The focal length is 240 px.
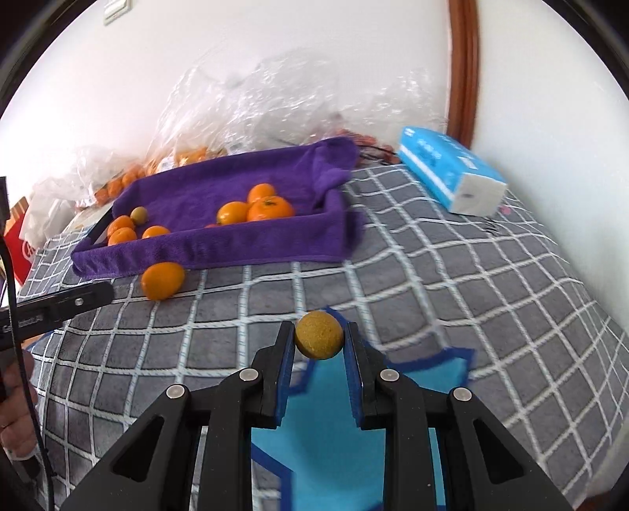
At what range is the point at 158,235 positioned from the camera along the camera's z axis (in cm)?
18.4

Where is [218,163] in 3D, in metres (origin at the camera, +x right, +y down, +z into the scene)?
(-0.157, -0.163, 0.331)

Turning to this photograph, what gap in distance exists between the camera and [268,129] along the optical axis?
1.121 feet

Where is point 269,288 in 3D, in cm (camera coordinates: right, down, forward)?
(-3.8, 1.6, 18.3)

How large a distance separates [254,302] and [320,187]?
0.129 metres

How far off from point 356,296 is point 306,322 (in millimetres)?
67

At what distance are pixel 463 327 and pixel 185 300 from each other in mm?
211

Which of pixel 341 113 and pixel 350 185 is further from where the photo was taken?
pixel 341 113

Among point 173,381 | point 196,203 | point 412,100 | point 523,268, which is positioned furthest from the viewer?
point 412,100

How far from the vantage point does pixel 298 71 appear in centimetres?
24.4

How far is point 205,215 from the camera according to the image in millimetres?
263

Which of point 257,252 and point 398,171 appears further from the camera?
point 398,171

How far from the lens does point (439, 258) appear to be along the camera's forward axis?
0.187 m

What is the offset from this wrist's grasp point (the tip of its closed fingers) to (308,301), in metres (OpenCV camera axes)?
(-0.009, -0.013, 0.045)

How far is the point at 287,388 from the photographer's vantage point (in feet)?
0.269

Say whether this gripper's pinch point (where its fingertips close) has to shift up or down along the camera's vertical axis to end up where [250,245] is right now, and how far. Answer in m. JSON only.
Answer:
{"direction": "up", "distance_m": 0.055}

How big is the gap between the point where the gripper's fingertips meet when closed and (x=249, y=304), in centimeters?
6.9

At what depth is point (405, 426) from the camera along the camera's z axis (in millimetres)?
53

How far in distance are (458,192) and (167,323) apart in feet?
0.995

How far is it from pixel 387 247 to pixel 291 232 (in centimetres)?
8.0

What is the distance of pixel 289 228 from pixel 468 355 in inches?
6.18

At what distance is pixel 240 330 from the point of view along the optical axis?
0.157 meters

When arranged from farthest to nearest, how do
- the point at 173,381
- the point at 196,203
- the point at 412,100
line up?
1. the point at 412,100
2. the point at 196,203
3. the point at 173,381

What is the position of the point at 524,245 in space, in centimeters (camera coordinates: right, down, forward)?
(22.9, -2.5, 19.8)

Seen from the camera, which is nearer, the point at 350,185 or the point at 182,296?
the point at 182,296

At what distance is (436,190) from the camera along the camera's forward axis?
255 millimetres

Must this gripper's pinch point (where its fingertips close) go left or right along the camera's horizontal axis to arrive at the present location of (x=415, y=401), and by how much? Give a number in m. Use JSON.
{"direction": "right", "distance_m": 0.029}
